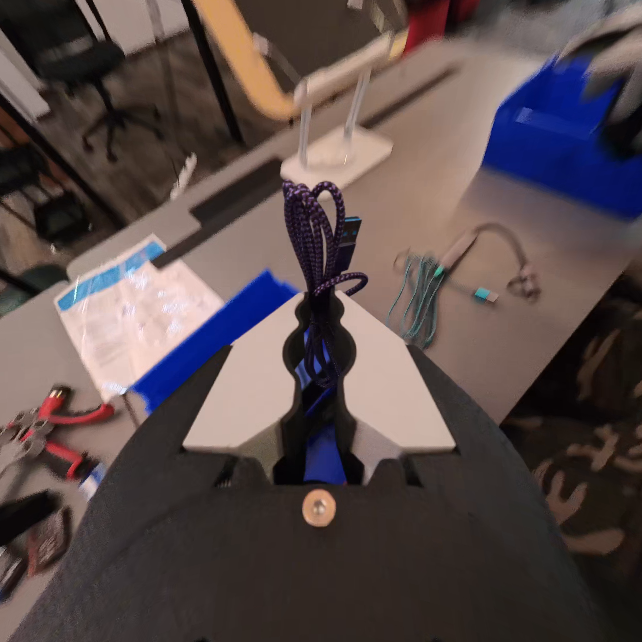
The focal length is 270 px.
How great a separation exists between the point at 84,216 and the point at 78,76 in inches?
36.67

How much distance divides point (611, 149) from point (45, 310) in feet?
2.956

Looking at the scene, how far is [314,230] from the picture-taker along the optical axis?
0.116 m

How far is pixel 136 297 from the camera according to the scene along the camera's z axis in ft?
1.636

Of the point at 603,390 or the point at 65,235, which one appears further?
the point at 65,235

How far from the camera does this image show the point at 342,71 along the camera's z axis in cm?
43.7

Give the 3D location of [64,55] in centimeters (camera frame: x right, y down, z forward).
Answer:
(-173.1, -178.7, 181.5)

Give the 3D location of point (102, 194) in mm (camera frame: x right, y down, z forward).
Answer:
(-1568, -912, 1936)

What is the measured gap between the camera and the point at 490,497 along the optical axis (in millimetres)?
54

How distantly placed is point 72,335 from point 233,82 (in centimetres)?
315.5

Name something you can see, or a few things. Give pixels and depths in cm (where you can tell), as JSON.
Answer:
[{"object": "bundled purple braided cable", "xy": [314, 239]}, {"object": "slim grey hub", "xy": [458, 250], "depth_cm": 44.7}]

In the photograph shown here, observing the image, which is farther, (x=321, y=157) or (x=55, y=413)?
(x=321, y=157)

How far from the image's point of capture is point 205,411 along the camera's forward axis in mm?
72

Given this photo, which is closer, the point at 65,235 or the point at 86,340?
the point at 86,340

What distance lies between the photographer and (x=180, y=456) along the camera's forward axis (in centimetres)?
6.2

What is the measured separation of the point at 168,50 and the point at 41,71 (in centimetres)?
217.3

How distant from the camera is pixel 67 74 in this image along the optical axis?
1.720 m

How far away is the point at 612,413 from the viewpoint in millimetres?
394
